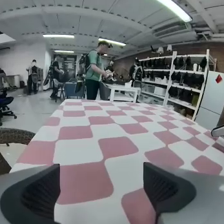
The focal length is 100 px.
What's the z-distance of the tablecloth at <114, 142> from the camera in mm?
216 millimeters.
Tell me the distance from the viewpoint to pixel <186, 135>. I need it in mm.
296 millimeters.
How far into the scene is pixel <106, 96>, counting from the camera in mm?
1886 millimeters.
